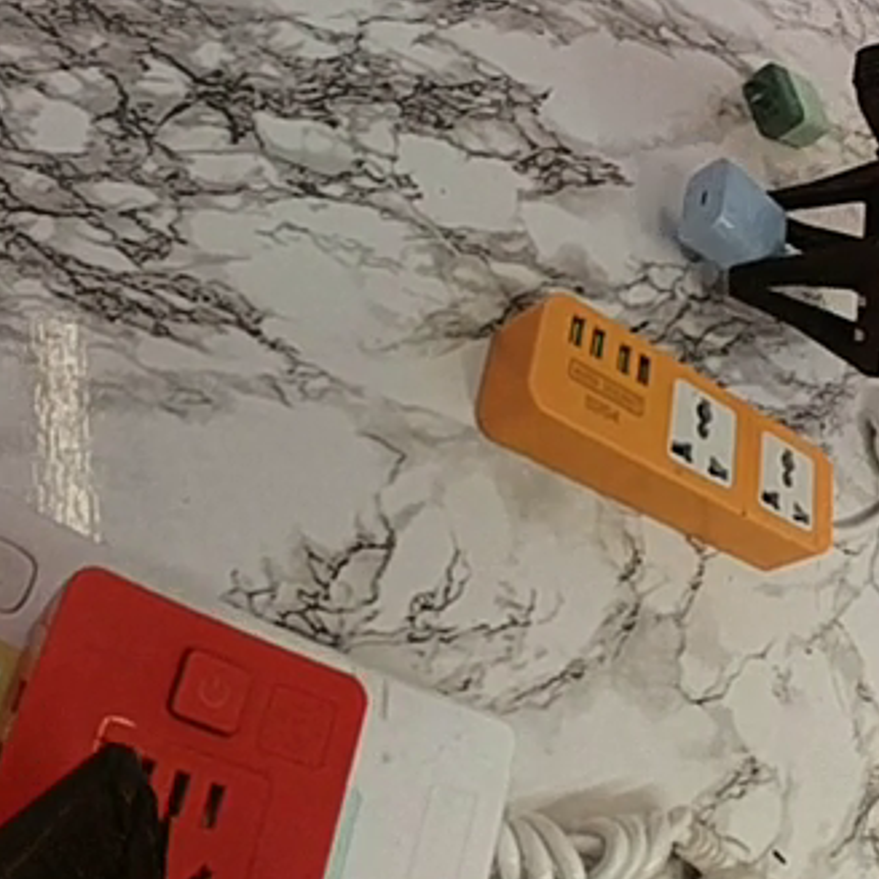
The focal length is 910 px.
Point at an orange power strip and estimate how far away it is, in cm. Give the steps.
Location: (652, 430)
Edge pixels: (627, 508), (697, 369)
Span in the image = √((697 − 627)² + (508 − 369)²) = 156 px
Physical span ≈ 5.9 cm
Depth = focal length × physical span ÷ span in the image = 910 × 5.9 ÷ 156 = 34.4 cm
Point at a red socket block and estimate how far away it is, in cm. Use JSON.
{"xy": [164, 743], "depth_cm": 13.1}
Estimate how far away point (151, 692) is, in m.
0.133
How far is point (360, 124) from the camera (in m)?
0.335
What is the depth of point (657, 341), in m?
0.386
